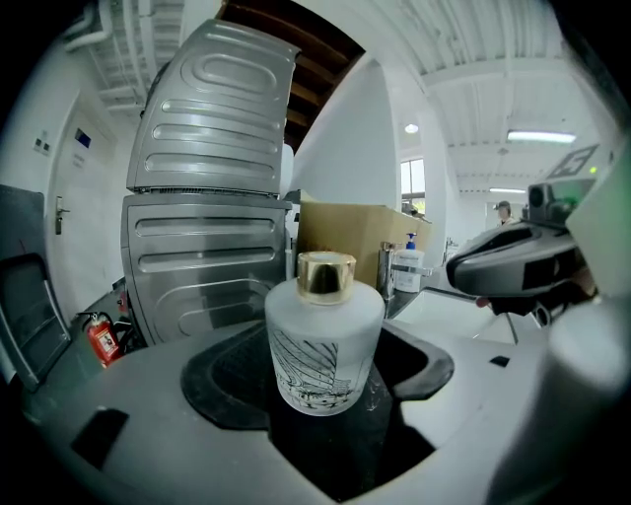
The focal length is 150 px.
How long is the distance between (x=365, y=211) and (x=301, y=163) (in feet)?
5.17

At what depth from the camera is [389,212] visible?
1.448 feet

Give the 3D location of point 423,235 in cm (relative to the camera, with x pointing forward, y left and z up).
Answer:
(64.1, -51.4, 7.9)

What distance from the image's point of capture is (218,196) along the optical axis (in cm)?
36.0

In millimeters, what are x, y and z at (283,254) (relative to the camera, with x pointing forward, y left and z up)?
(524, 126, -13)

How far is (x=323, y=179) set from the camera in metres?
1.42

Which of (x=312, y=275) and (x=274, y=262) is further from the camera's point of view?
(x=274, y=262)

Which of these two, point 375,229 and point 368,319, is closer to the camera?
point 368,319

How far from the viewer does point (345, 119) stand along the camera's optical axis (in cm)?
111.8

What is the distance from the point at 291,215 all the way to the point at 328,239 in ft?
2.25

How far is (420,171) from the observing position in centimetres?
507.7

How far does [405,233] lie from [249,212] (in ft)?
1.79

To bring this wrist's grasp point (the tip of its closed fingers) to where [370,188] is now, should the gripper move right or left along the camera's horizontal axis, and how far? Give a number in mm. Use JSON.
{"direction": "right", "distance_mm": 383}

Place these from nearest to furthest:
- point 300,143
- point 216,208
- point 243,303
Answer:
point 216,208
point 243,303
point 300,143

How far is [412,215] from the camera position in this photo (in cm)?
137.8

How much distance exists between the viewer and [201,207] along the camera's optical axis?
337 mm

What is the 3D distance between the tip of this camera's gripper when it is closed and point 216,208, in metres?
0.43

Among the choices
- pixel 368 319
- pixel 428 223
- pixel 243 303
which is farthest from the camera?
pixel 428 223

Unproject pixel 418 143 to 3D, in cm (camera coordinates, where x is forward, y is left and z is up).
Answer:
(414.6, -366.6, 397.3)

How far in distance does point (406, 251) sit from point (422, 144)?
5.695 ft

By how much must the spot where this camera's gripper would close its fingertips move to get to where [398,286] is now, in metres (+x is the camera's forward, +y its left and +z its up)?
(0.358, -0.266, -0.067)

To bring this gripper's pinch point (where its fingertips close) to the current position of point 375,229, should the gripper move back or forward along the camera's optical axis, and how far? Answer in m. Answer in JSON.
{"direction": "forward", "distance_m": 0.363}

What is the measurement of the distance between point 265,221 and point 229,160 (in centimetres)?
21.9

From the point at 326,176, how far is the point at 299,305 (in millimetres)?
1517

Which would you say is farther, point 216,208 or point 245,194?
point 245,194

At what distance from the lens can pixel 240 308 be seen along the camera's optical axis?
0.44 meters

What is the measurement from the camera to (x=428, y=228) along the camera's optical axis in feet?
2.20
